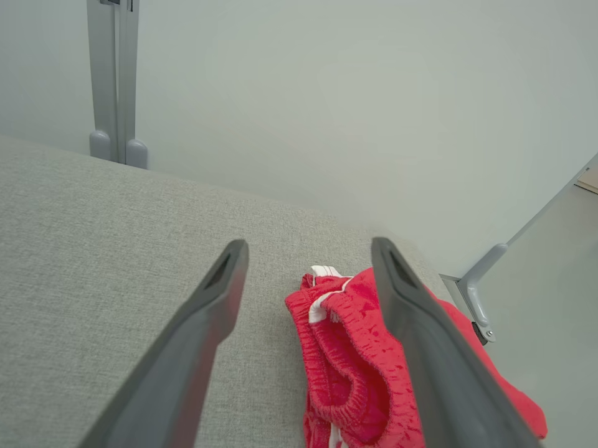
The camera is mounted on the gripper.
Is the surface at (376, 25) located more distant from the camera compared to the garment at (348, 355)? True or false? true
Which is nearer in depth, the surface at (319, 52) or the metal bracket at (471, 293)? the surface at (319, 52)
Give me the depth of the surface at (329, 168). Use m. 0.662 metres
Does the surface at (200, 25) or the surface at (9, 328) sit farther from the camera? the surface at (200, 25)
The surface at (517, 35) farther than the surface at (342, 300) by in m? 0.313 metres
